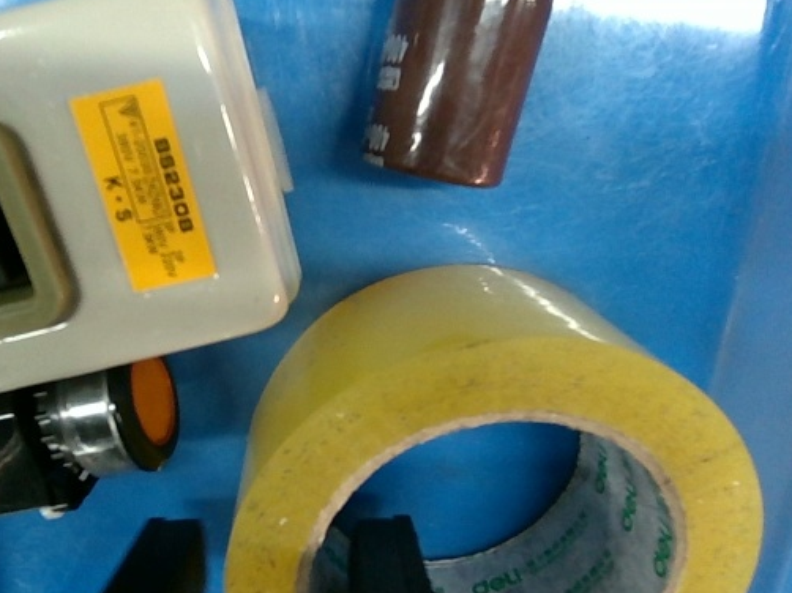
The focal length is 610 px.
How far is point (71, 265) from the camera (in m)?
0.098
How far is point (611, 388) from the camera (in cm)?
11.0
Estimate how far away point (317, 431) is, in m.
0.113
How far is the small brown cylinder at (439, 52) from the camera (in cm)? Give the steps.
Actual size ≈ 2.8 cm
Opposite edges: (385, 40), (531, 74)
Size in the image = sqrt((531 - 385)^2 + (74 - 40)^2) = 150 px
Distance = focal length * actual size / size in the image = 610 * 2.8 / 150 = 11.4 cm
